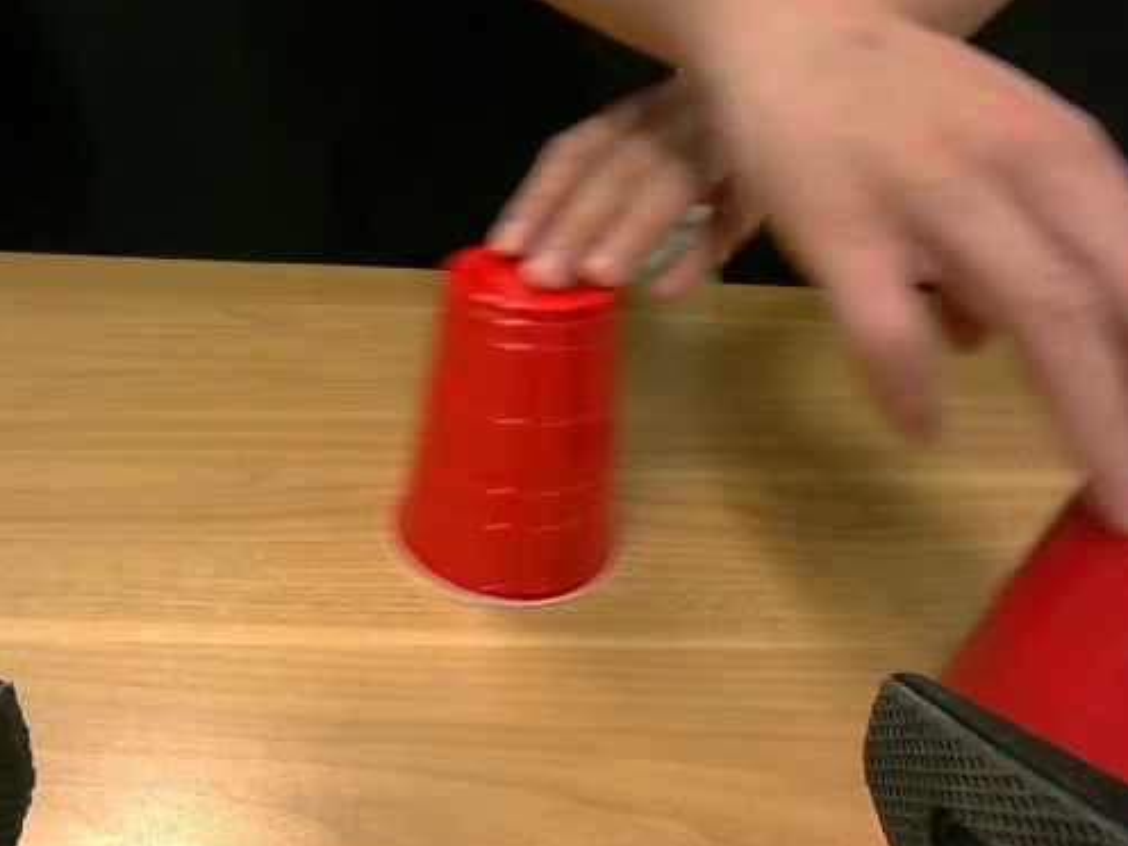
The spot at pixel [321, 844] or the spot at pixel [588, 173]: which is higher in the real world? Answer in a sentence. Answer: It's the spot at pixel [588, 173].
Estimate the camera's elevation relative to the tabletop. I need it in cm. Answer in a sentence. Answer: The camera is at 23 cm.
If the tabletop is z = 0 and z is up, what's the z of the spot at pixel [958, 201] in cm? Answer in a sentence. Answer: Its height is 17 cm.
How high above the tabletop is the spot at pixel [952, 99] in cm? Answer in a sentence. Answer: It's 19 cm up.
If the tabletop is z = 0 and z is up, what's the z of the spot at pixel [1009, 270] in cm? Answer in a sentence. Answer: It's 15 cm up.
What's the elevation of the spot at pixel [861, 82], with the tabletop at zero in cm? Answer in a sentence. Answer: It's 19 cm up.
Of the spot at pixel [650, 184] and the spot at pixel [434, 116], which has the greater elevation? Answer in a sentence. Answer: The spot at pixel [650, 184] is higher.
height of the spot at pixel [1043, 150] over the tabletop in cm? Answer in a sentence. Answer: Its height is 18 cm.
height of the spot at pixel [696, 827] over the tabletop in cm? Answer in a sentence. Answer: It's 0 cm up.
